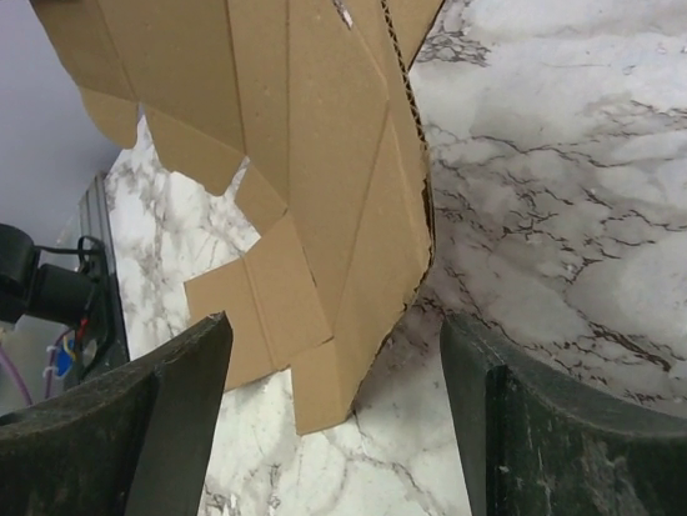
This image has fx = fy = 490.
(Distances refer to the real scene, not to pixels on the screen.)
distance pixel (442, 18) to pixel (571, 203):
172 mm
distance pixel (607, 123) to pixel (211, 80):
211 mm
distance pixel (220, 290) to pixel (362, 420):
146 mm
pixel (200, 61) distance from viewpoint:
279 mm
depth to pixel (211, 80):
287 mm
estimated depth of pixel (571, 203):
209 mm
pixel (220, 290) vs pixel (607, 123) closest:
pixel (607, 123)
